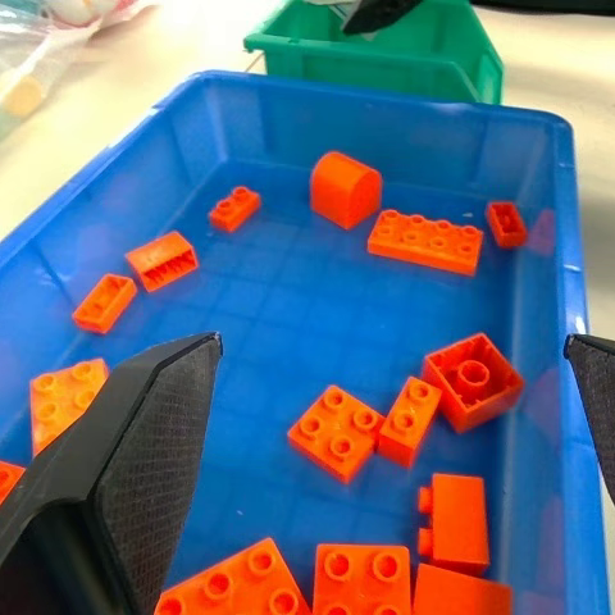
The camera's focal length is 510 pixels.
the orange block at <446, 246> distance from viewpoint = 27.6cm
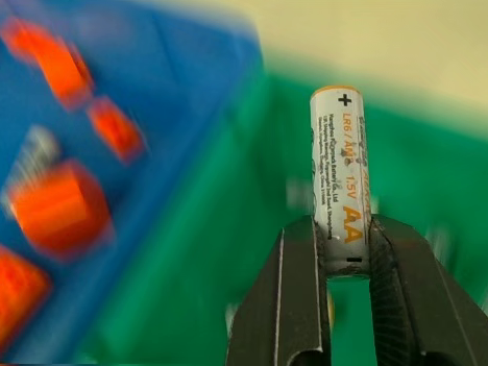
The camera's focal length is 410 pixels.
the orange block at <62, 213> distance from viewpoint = 20.3cm
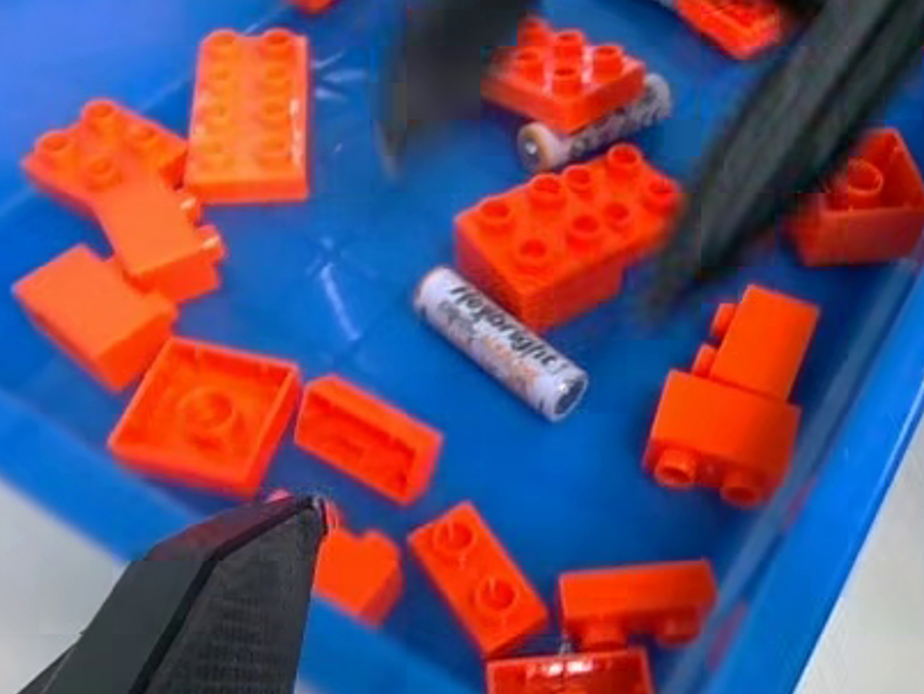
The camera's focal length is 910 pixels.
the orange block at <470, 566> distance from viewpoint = 18.0cm
